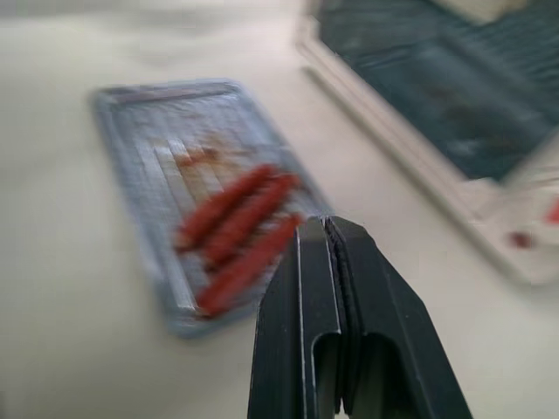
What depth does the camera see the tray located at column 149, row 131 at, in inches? The depth is 11.2in.
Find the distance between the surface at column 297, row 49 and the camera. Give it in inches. I'd estimate 16.9in.
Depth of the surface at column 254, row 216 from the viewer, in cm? It's 24.4cm away.
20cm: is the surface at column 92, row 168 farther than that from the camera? yes
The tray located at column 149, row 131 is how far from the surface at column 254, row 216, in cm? Just about 12.1cm.
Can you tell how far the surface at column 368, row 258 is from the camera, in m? It's about 0.071m away.
